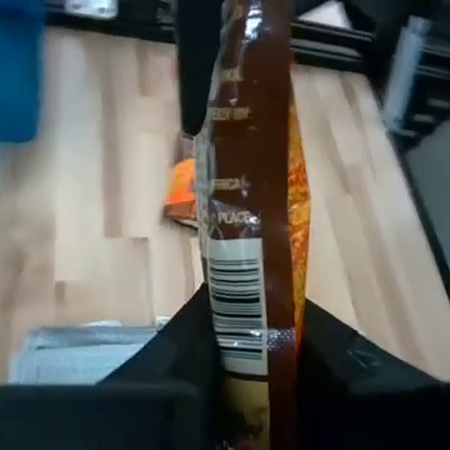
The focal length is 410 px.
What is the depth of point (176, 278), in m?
0.40
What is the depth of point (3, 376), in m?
0.32
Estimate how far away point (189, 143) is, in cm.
47.3
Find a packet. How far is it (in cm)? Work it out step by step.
Pixel: (250, 186)
Opposite edges: (199, 228), (308, 221)
Size in the image = sqrt((308 - 199)^2 + (228 - 221)^2) = 109 px
True size ≈ 1.9 cm
Depth = focal length * true size / size in the image = 410 * 1.9 / 109 = 7.1 cm
